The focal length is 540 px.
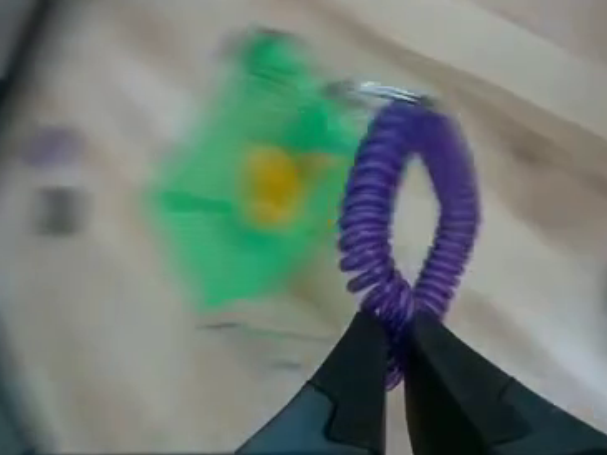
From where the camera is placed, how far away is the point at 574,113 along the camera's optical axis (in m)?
0.290

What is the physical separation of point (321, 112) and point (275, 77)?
0.129 feet

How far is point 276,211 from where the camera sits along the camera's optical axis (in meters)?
0.377

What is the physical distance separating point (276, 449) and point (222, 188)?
37.2cm

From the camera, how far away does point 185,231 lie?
15.41 inches

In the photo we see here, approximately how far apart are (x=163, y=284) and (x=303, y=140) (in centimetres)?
18.4

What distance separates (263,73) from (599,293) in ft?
0.810

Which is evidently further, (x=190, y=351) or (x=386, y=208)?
(x=190, y=351)

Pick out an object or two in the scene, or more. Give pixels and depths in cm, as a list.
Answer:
- purple keychain [408,216]: 33.5 cm

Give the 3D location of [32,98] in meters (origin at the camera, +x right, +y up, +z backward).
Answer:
(-0.316, 0.151, -0.669)

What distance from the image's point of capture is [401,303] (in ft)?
0.342

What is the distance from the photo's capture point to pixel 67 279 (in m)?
0.566

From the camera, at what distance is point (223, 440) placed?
16.12 inches

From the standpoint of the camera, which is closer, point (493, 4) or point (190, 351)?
point (493, 4)

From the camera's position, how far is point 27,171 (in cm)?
65.0

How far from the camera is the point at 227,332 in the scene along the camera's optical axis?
16.52 inches

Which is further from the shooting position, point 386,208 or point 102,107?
point 102,107

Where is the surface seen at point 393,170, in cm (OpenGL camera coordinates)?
(1.8, 1.1, -10.8)
